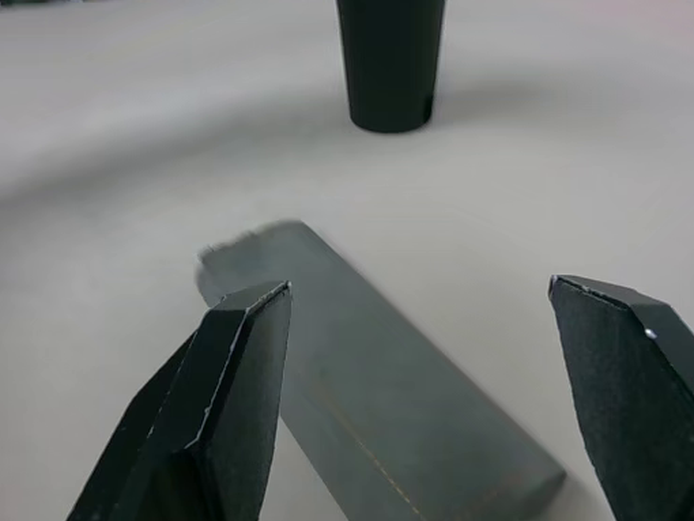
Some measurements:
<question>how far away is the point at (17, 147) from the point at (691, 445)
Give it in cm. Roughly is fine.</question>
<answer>41</answer>
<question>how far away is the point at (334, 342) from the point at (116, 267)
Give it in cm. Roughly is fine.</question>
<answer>13</answer>
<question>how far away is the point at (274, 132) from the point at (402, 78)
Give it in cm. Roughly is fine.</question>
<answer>9</answer>
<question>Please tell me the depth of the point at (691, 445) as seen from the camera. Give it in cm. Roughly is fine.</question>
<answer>6</answer>
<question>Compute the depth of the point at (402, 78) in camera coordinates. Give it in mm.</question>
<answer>328</answer>
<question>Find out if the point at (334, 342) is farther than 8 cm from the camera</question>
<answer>Yes.</answer>
